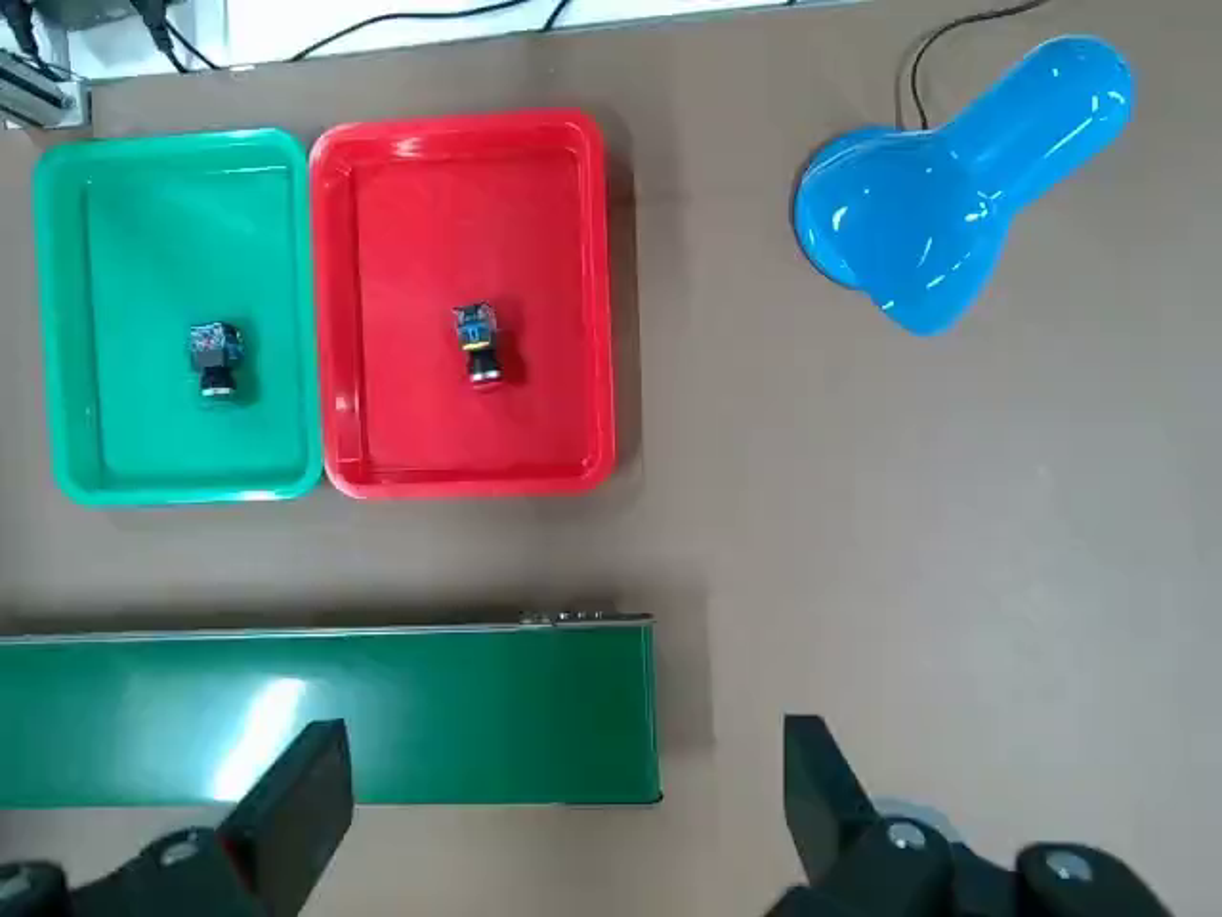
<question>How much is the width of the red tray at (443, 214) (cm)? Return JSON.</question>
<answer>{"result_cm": 26.0}</answer>
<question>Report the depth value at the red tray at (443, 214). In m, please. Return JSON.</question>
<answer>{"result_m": 0.672}</answer>
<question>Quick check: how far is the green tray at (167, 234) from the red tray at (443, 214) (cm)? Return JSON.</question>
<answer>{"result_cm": 26.9}</answer>
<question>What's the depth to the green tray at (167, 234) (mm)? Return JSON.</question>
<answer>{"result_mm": 694}</answer>
